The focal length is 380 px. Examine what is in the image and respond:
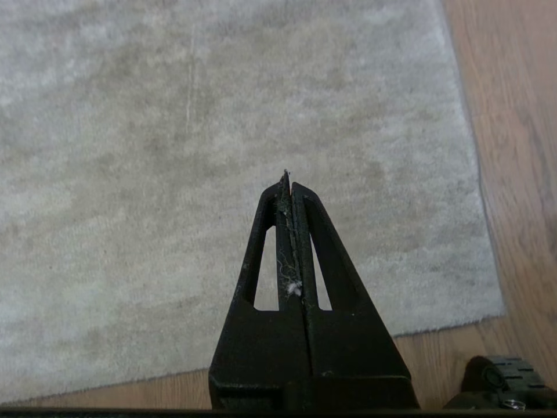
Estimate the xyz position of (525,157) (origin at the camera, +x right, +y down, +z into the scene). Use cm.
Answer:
(41.4, -8.6, 65.3)

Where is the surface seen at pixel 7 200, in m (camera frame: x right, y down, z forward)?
(-0.468, -0.015, 0.611)

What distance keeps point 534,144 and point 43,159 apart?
84.1 centimetres

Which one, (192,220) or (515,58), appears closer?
(192,220)

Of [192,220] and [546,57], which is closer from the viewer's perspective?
[192,220]

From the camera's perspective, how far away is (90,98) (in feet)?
2.074

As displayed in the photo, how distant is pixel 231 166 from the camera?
2.065ft

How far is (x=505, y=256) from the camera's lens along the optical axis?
0.636m

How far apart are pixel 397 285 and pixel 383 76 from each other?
354 mm

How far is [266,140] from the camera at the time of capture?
636 mm

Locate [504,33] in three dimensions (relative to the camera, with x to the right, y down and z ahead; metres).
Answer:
(0.391, -0.305, 0.675)

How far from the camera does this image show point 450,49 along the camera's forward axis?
2.182 feet

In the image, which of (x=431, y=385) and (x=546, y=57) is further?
(x=546, y=57)

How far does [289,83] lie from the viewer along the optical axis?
0.648 meters

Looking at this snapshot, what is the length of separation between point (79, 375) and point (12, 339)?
0.432 feet

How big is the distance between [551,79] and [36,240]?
92.5cm

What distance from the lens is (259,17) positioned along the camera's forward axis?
658mm

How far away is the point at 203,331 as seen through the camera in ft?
1.975

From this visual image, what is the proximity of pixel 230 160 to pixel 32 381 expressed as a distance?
502mm

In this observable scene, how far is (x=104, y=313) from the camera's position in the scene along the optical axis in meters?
0.603

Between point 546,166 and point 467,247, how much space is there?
198 millimetres
